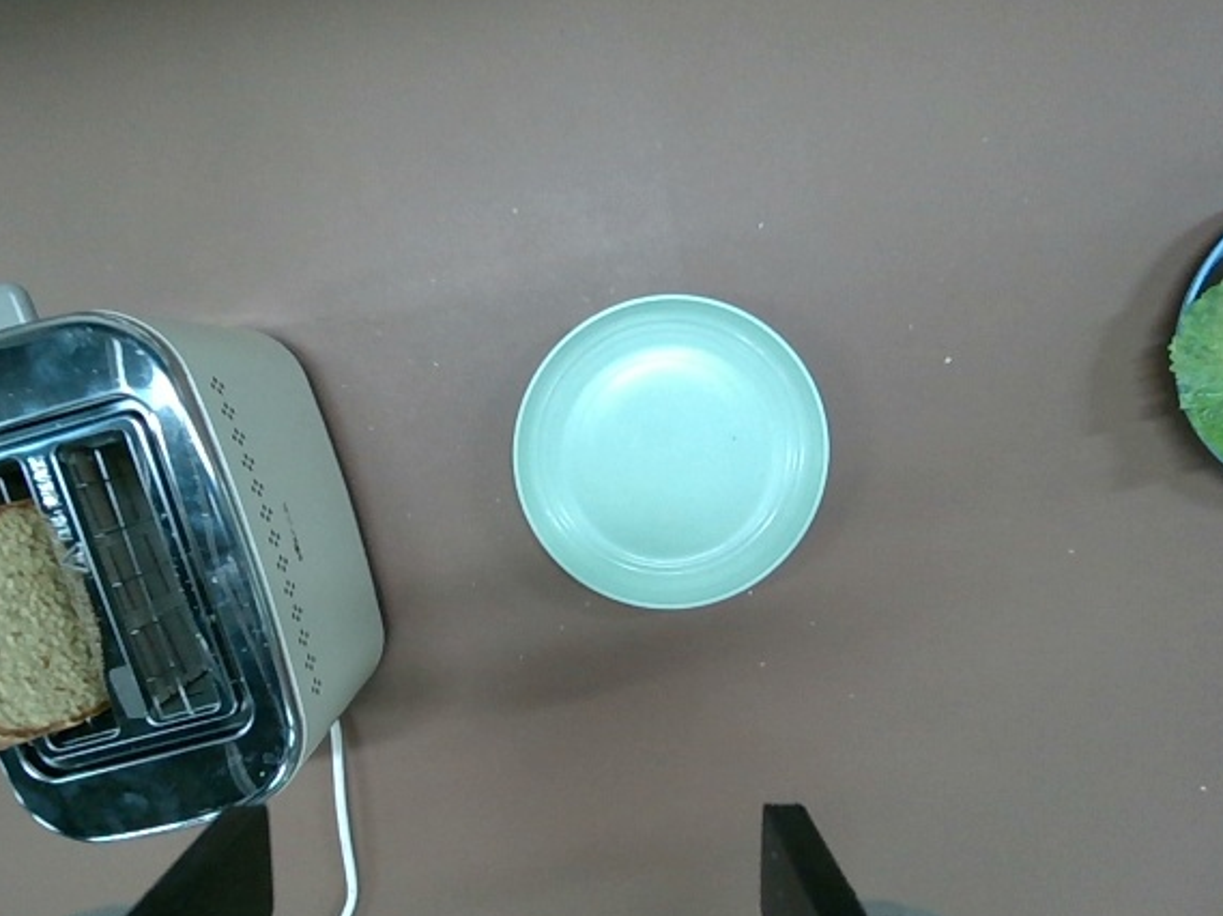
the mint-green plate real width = 0.198 m
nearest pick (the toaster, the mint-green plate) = the toaster
